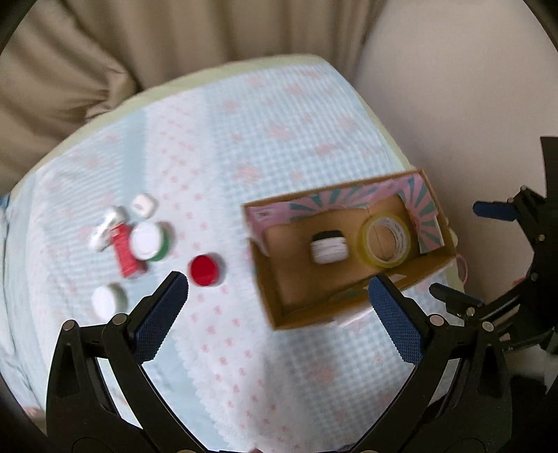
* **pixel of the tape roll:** column 385, row 240
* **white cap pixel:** column 105, row 301
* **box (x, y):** column 269, row 292
